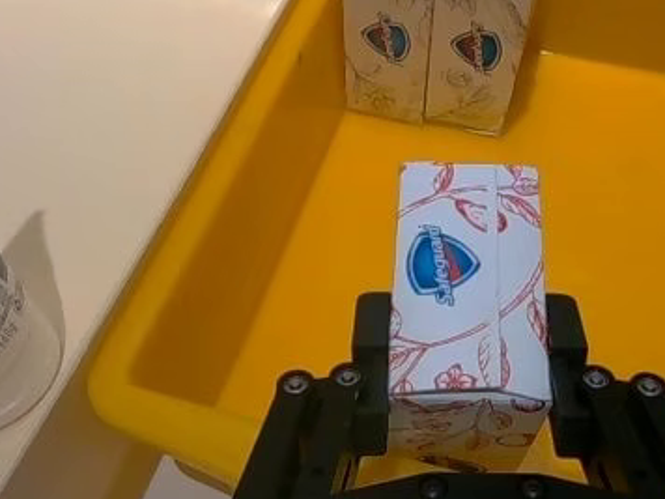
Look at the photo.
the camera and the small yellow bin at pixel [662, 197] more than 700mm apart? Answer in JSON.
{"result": false}
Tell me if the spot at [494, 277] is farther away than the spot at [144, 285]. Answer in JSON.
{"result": false}
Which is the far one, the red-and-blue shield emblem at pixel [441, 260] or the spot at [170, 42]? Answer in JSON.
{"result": "spot at [170, 42]"}
